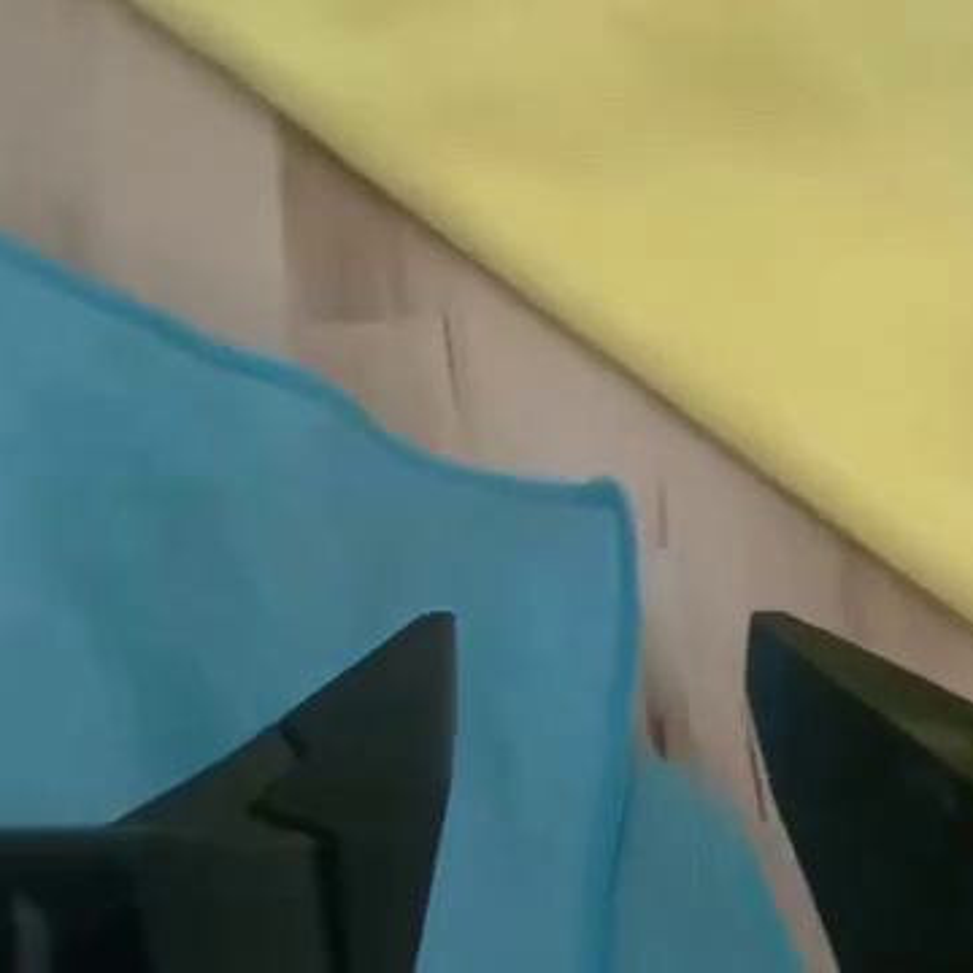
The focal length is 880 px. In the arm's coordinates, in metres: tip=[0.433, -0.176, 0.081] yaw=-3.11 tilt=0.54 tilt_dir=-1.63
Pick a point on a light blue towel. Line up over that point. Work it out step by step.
Light blue towel: at (44, 536)
Where the gripper would land: (542, 645)
Offset right in the image: about -0.114 m
Offset up in the image: about 0.024 m
Image right, in the arm's axes = (cos(yaw), sin(yaw)) = (cos(-3.11), sin(-3.11)) = (-1.000, -0.032)
Image up, in the arm's axes = (-sin(yaw), cos(yaw)) = (0.032, -1.000)
Move = offset right * image right + offset up * image up = -0.114 * (-1.000, -0.032) + 0.024 * (0.032, -1.000) = (0.115, -0.020) m
Goal = tip + move = (0.433, -0.176) + (0.115, -0.020) = (0.548, -0.196) m
Length of the move = sqrt(0.115^2 + (-0.020)^2) = 0.117 m
Lined up to begin with (within 0.02 m)? 0.117 >= 0.02, so no
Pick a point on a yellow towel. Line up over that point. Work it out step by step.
Yellow towel: at (963, 233)
Where the gripper would land: (542, 645)
Offset right in the image: about 0.102 m
Offset up in the image: about 0.099 m
Image right, in the arm's axes = (cos(yaw), sin(yaw)) = (cos(-3.11), sin(-3.11)) = (-1.000, -0.032)
Image up, in the arm's axes = (-sin(yaw), cos(yaw)) = (0.032, -1.000)
Move = offset right * image right + offset up * image up = 0.102 * (-1.000, -0.032) + 0.099 * (0.032, -1.000) = (-0.099, -0.102) m
Goal = tip + move = (0.433, -0.176) + (-0.099, -0.102) = (0.334, -0.278) m
Length of the move = sqrt((-0.099)^2 + (-0.102)^2) = 0.142 m
Lined up to begin with (within 0.02 m)? 0.142 >= 0.02, so no
